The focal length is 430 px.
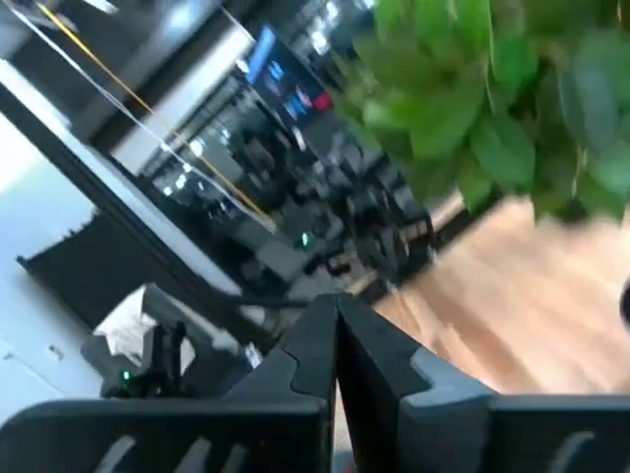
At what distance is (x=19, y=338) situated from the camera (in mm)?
2556

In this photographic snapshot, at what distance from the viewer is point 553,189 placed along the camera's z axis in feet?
0.749

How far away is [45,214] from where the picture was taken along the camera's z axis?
10.294 feet

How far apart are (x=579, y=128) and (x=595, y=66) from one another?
25mm

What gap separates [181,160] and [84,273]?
46.07 inches

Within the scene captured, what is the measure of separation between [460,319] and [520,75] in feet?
1.719

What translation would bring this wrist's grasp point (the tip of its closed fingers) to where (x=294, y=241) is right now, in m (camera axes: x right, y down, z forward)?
(-0.077, -0.003, 1.344)

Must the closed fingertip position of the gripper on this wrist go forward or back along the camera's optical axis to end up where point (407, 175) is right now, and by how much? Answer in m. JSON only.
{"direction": "forward", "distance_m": 0.131}

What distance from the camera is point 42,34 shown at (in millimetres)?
3090

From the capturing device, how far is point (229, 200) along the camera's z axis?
3.637 metres

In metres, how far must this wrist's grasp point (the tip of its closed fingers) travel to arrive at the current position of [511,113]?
0.152

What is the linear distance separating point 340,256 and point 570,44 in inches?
21.90

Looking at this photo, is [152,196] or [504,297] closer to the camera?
[504,297]

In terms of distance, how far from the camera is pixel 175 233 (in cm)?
360.9

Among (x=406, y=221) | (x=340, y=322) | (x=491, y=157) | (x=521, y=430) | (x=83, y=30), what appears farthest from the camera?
(x=83, y=30)

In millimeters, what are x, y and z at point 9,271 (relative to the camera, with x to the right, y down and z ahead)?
(-2036, 232, 2746)

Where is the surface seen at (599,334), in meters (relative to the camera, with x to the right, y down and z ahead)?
(0.311, 0.107, 0.476)

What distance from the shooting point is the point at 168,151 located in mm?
3466

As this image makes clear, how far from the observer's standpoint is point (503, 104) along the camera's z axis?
0.671 ft

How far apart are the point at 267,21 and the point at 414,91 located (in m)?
3.520

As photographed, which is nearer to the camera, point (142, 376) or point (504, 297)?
point (504, 297)

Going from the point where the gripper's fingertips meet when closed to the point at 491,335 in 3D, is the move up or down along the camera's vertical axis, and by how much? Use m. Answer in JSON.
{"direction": "down", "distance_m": 0.116}

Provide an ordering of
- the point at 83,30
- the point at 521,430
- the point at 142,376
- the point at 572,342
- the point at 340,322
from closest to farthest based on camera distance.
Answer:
the point at 521,430
the point at 340,322
the point at 572,342
the point at 142,376
the point at 83,30

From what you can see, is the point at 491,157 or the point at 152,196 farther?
the point at 152,196

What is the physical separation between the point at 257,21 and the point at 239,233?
5.612ft

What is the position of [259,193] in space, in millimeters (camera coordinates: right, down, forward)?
(-481, -365, 3644)

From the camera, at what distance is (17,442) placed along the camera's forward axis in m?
0.035
